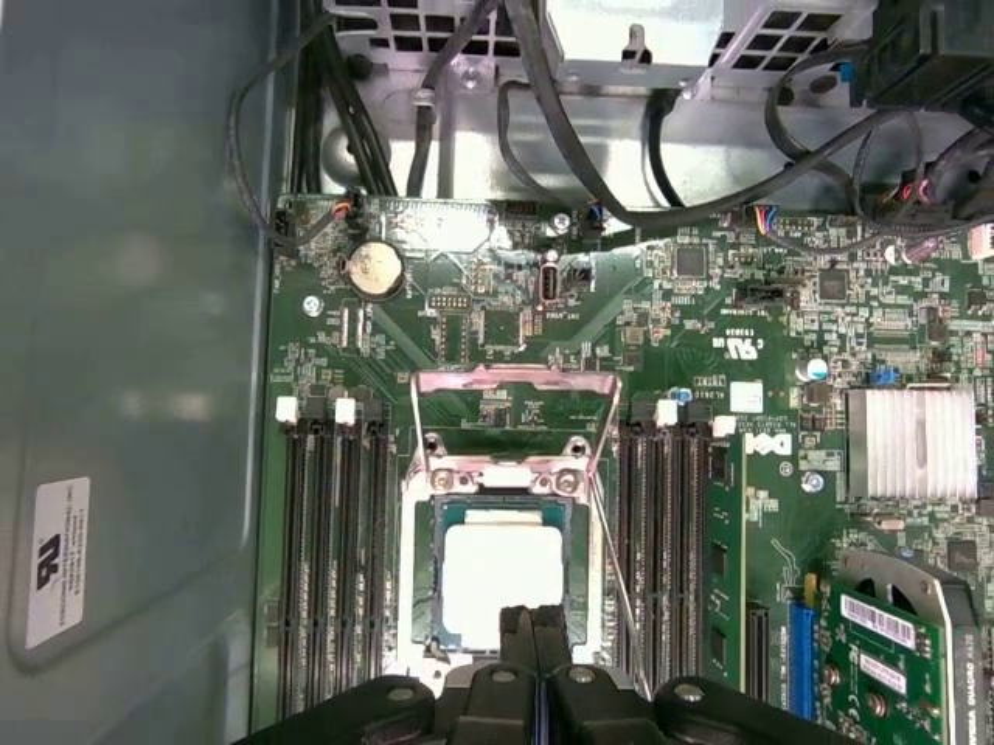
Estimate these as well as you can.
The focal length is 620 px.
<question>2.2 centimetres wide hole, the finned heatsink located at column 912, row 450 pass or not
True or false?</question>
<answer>False.</answer>
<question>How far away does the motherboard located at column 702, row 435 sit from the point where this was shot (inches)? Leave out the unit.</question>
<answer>9.1</answer>
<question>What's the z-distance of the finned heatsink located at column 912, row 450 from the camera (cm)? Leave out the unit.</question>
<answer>23.4</answer>
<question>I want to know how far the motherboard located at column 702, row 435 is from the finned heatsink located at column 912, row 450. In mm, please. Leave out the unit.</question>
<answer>82</answer>
